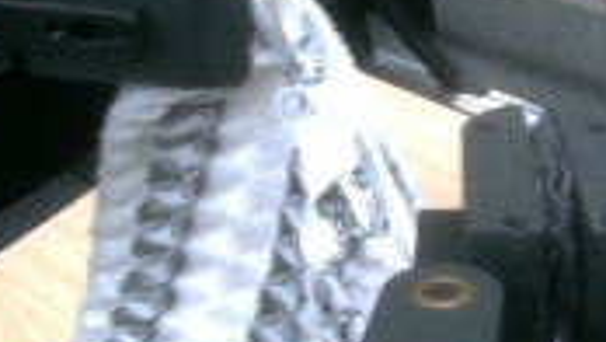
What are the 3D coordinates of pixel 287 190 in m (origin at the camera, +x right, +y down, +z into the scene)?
(-0.002, 0.004, 0.160)

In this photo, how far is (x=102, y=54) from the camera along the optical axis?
5.88 inches

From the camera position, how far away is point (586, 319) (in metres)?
0.08

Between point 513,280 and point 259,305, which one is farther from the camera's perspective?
point 259,305

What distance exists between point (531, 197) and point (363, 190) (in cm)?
7.5

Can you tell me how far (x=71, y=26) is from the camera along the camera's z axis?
0.15 m

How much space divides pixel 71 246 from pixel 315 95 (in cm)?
45.9

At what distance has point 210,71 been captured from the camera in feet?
0.49

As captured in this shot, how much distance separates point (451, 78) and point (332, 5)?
0.30 metres

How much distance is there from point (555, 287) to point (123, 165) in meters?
0.11

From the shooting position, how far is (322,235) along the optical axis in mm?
158

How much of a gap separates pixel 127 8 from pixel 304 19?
34mm

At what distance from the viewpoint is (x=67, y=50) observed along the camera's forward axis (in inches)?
5.83

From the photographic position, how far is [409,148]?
0.56 meters

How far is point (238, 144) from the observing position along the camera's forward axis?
16.3 centimetres

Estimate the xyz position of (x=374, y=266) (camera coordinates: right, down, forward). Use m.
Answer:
(0.015, 0.019, 0.154)

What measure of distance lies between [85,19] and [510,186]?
9.1 centimetres

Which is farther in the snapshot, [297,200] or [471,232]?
[297,200]

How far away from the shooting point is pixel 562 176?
8.9 centimetres

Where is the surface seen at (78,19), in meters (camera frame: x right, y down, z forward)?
(-0.039, -0.027, 0.144)
